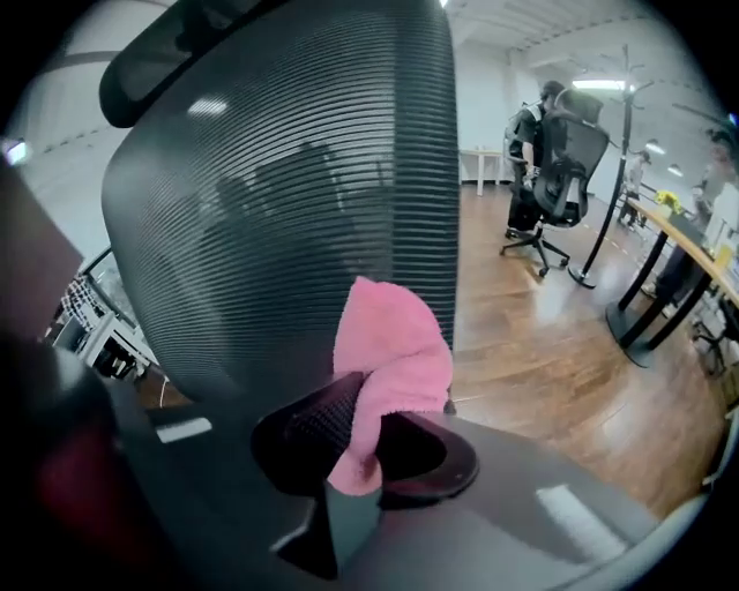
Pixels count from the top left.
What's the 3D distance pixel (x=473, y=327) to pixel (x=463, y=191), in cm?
296.2 centimetres.
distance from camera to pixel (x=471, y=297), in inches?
40.6 inches.
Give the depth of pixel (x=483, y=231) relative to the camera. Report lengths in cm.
159.7 centimetres.
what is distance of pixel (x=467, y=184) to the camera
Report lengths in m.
3.031 metres.
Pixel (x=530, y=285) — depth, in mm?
977 millimetres.
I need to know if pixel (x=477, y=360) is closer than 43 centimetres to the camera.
No.
